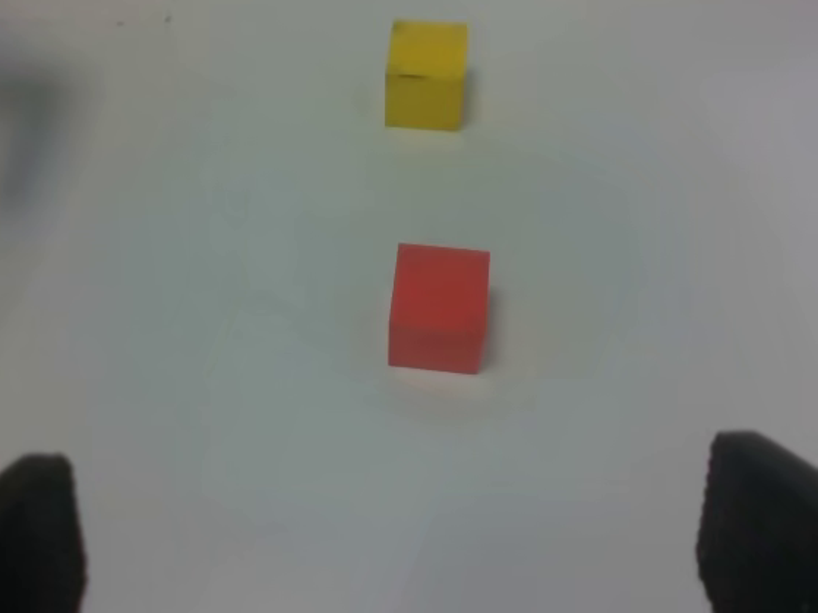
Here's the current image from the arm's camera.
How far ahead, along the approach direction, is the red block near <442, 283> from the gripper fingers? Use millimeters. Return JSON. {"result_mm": 244}
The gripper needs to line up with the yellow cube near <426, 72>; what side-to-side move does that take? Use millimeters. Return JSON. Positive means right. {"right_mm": 45}
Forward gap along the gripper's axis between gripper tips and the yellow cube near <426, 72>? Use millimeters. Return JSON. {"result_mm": 352}
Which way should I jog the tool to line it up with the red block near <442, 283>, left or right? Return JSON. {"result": "right"}
